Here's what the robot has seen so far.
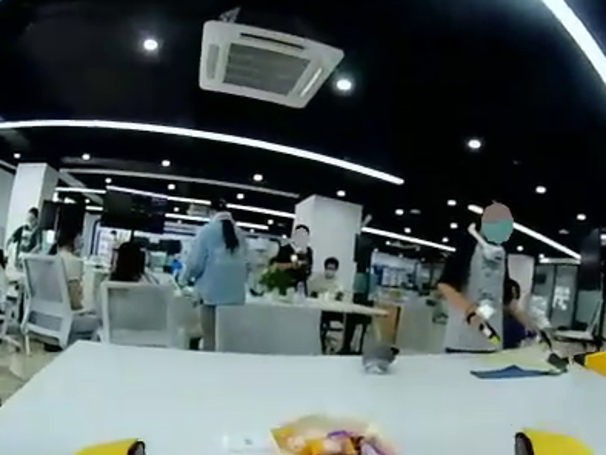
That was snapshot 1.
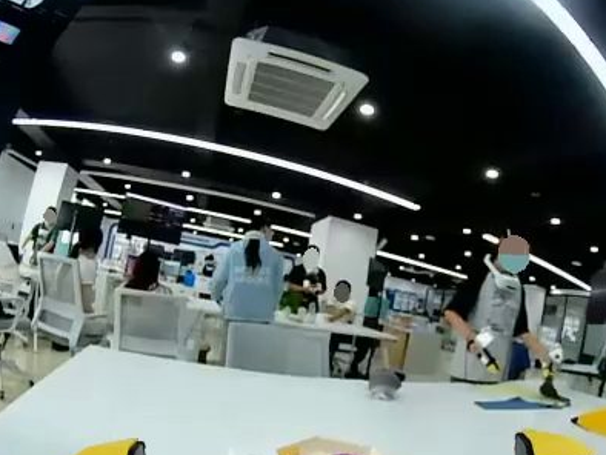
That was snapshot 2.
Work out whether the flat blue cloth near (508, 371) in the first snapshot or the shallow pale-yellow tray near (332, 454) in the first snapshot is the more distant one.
The flat blue cloth
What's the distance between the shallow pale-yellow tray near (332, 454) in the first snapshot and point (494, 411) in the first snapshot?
Roughly 0.52 m
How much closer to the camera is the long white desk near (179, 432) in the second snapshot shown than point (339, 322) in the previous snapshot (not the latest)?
3.87 m
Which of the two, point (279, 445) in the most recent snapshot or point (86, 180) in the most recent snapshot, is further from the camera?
Point (86, 180) in the most recent snapshot
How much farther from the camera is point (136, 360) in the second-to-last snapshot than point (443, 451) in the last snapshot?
0.23 m
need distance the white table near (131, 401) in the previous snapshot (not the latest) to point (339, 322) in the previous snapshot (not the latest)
Roughly 4.05 m
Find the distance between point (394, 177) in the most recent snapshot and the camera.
Roughly 4.15 m
